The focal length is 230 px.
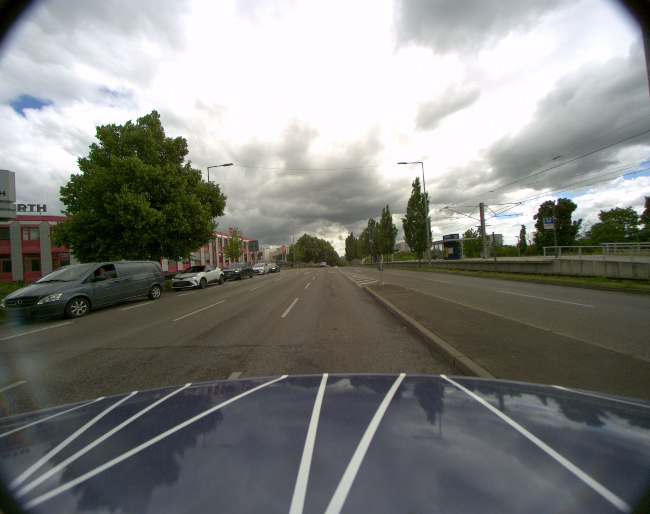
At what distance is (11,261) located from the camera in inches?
1012

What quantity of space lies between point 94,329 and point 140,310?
8.16 ft

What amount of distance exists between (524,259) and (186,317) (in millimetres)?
24310

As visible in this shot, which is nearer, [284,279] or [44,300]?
[44,300]

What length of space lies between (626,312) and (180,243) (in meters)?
21.2

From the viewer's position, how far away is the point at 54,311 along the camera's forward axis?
677cm

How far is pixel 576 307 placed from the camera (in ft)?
21.8

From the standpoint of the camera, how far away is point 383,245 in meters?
36.6

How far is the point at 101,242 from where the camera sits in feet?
41.7

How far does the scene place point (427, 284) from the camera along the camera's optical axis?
12827 millimetres

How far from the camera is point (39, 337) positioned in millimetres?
5574

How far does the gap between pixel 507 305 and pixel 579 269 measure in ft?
44.1

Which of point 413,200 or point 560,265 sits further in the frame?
point 413,200

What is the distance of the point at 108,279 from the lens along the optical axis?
868 cm

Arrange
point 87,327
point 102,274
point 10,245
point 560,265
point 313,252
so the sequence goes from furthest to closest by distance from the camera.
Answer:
point 313,252, point 10,245, point 560,265, point 102,274, point 87,327

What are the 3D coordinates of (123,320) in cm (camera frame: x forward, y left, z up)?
(709, 631, -190)

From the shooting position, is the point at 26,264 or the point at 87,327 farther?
the point at 26,264

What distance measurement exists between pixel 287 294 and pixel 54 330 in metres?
7.34

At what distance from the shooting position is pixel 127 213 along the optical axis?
12.2m

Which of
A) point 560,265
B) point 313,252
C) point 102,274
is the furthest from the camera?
point 313,252

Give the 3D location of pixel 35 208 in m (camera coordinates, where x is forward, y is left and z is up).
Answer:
(25.55, 32.52, 5.67)

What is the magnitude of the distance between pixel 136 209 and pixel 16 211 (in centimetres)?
1196

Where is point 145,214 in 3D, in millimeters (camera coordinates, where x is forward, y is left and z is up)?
(12065, 9541, 2394)
